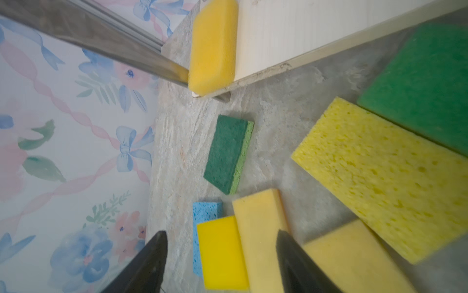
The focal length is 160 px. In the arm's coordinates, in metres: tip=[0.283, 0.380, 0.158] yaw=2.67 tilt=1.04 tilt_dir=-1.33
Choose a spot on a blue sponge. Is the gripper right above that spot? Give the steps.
Blue sponge: at (207, 211)
Going straight down, the gripper lands at: (313, 214)
Error right in the picture: about -0.176 m
Error up in the picture: about -0.008 m
Picture right, in the arm's axes = (cos(yaw), sin(yaw)) = (cos(2.67), sin(2.67)) = (-0.891, 0.454)
Picture up, in the arm's axes = (-sin(yaw), cos(yaw)) = (-0.454, -0.891)
Move = error right * picture right + error up * picture up = -0.176 * (-0.891, 0.454) + (-0.008) * (-0.454, -0.891) = (0.160, -0.073) m
Goal = tip + move = (0.283, 0.380) + (0.160, -0.073) = (0.443, 0.307) m
Distance to move = sqrt(0.160^2 + (-0.073)^2) = 0.176 m
Lined up (within 0.02 m)? 0.176 >= 0.02, so no
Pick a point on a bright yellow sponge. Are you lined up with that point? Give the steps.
Bright yellow sponge: at (223, 265)
Going straight down, the gripper lands at: (313, 214)
Error right in the picture: about -0.117 m
Error up in the picture: about -0.070 m
Picture right, in the arm's axes = (cos(yaw), sin(yaw)) = (cos(2.67), sin(2.67)) = (-0.891, 0.454)
Picture up, in the arm's axes = (-sin(yaw), cos(yaw)) = (-0.454, -0.891)
Move = error right * picture right + error up * picture up = -0.117 * (-0.891, 0.454) + (-0.070) * (-0.454, -0.891) = (0.136, 0.009) m
Goal = tip + move = (0.283, 0.380) + (0.136, 0.009) = (0.419, 0.389) m
Distance to move = sqrt(0.136^2 + 0.009^2) = 0.136 m
Lined up (within 0.02 m)? 0.136 >= 0.02, so no
